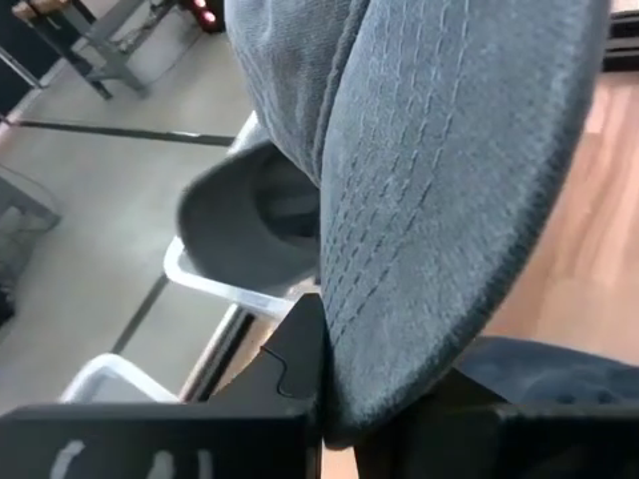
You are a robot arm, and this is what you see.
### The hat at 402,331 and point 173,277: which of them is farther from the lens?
Point 173,277.

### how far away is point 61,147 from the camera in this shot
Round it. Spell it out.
Three hundred thirty-nine centimetres.

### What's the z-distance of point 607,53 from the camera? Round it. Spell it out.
Forty-eight centimetres.

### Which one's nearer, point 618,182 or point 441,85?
Point 441,85.

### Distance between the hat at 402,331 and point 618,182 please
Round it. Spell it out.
Forty-four centimetres.

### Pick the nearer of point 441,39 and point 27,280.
Point 441,39.

